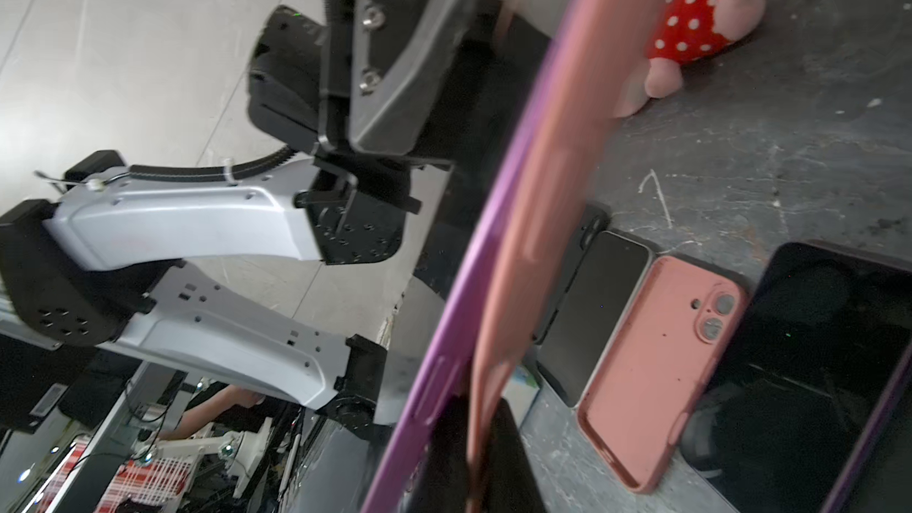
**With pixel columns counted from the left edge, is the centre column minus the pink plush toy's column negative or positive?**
Negative

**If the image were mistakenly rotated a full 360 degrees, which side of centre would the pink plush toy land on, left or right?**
Right

